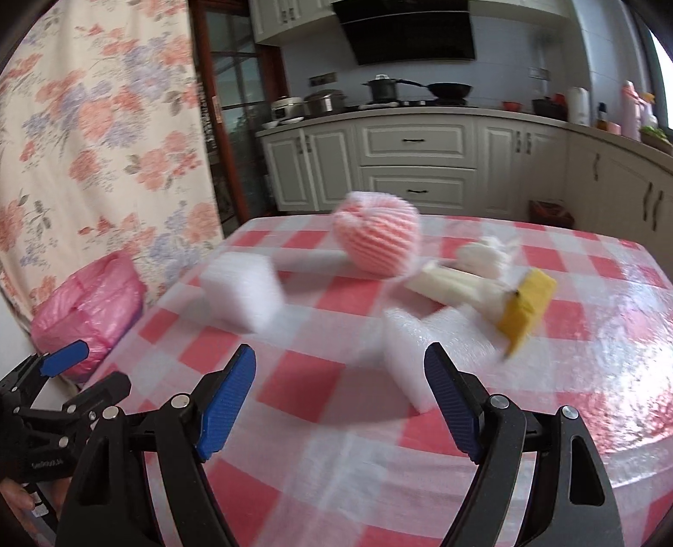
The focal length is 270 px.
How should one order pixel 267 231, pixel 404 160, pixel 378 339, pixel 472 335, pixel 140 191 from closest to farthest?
pixel 472 335 < pixel 378 339 < pixel 267 231 < pixel 140 191 < pixel 404 160

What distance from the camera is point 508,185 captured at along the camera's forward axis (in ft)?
4.16

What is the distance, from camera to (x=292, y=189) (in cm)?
197.2

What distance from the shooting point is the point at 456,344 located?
16.4 centimetres

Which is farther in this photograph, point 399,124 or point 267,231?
point 399,124

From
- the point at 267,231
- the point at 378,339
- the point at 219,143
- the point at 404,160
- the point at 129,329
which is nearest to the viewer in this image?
the point at 378,339

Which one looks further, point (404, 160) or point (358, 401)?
point (404, 160)

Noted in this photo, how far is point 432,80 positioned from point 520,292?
6.666 ft

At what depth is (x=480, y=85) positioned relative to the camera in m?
1.34

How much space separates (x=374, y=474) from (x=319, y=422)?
0.179 ft

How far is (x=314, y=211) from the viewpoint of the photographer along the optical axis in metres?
2.01

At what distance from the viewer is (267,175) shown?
219.2cm

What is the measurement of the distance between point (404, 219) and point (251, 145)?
2183 mm

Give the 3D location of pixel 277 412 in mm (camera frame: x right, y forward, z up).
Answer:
(-45, 176, -103)

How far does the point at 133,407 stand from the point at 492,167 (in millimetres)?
1718

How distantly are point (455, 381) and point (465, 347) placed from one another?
9.6cm

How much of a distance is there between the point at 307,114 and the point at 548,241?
6.131 feet

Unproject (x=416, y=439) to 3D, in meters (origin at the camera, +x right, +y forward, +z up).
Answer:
(0.051, 0.141, -0.106)

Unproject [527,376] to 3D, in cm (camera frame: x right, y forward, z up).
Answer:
(14.6, 15.3, -7.8)

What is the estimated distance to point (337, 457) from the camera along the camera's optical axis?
0.14 metres

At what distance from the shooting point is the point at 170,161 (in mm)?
573

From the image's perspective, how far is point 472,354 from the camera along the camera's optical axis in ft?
0.53

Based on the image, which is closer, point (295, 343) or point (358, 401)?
point (358, 401)
